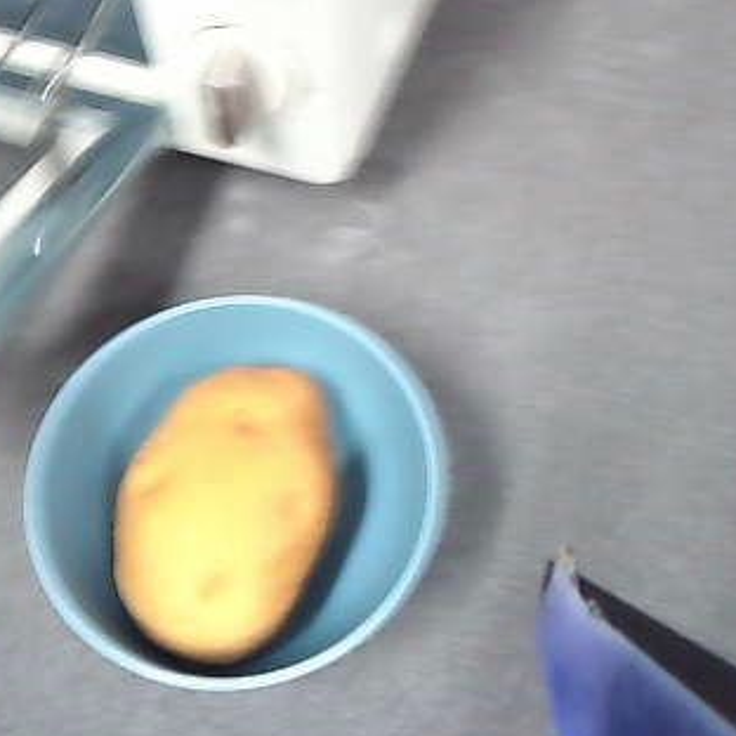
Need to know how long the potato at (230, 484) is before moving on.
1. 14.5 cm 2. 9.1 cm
2.

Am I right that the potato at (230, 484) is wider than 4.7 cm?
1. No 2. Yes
2.

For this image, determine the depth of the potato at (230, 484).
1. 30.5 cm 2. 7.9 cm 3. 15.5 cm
1.

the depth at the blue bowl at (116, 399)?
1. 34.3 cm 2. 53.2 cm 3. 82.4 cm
1.

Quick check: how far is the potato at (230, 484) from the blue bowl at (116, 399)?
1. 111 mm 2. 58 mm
2.

